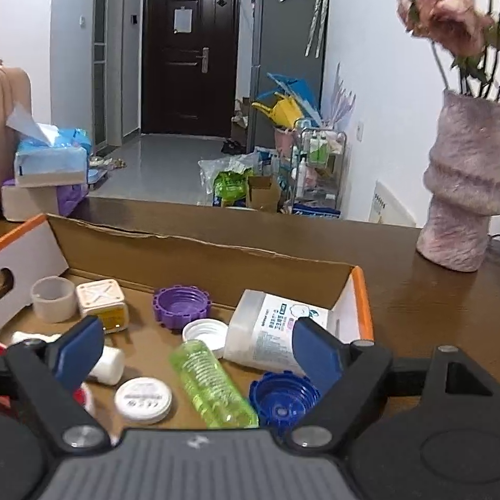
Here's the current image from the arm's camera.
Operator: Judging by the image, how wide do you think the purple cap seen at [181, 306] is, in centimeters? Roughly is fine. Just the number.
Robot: 5
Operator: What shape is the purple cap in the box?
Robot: It is round with a ridged, notched edge.
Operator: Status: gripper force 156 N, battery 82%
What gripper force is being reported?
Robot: 156 N
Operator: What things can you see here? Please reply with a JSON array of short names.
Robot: ["cardboard box", "purple cap", "blue cap", "white lid", "green bottle", "clear bottle with a label", "vase with flowers", "tissue pack", "table", "door", "wire rack", "gripper"]
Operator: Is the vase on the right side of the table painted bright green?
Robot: No, it's a pinkish mauve.
